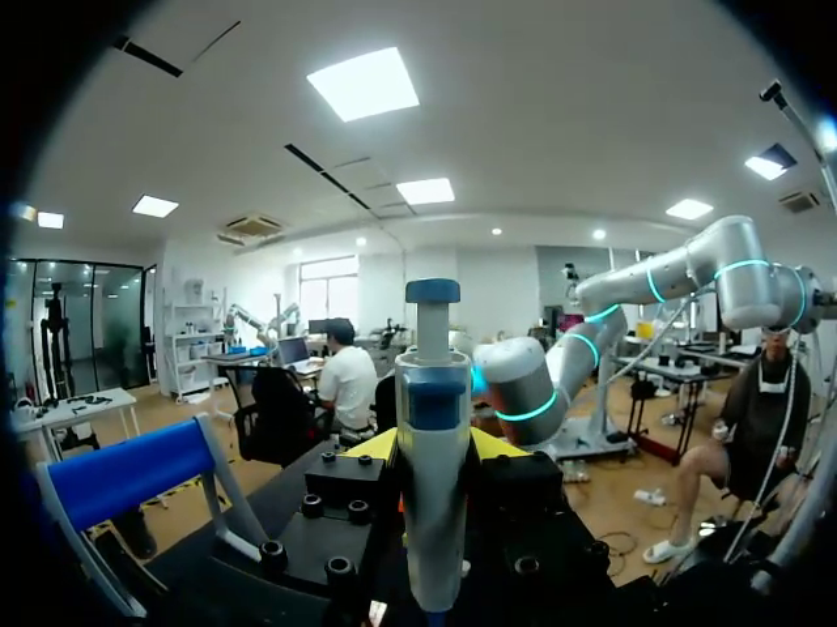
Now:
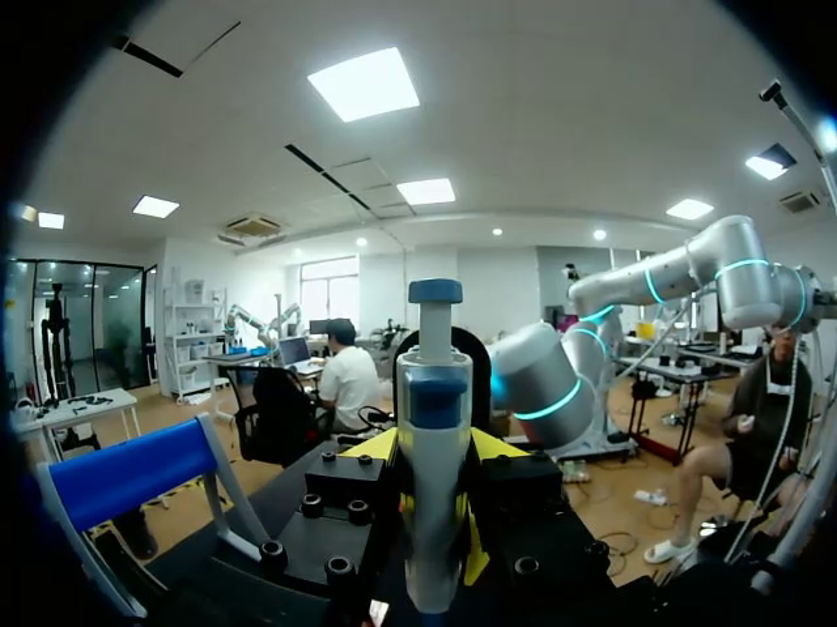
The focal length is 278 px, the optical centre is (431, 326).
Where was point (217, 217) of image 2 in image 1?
[217, 216]
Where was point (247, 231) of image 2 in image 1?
[246, 231]
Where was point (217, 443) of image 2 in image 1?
[216, 443]
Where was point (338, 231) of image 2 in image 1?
[337, 231]
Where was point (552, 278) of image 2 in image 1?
[551, 278]
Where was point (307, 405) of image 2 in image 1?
[307, 405]
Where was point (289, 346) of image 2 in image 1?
[288, 346]
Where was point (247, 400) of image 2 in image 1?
[246, 399]
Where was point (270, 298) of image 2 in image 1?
[269, 298]
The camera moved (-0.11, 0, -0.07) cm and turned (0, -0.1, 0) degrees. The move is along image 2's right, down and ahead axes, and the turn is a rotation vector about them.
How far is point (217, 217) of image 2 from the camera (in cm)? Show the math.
Match in image 1: (217, 216)
Lens distortion: too large to triangulate
Depth ≈ 274.0 cm
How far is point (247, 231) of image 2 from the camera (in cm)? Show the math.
Match in image 1: (246, 231)
Lens distortion: too large to triangulate
Depth ≈ 347.0 cm
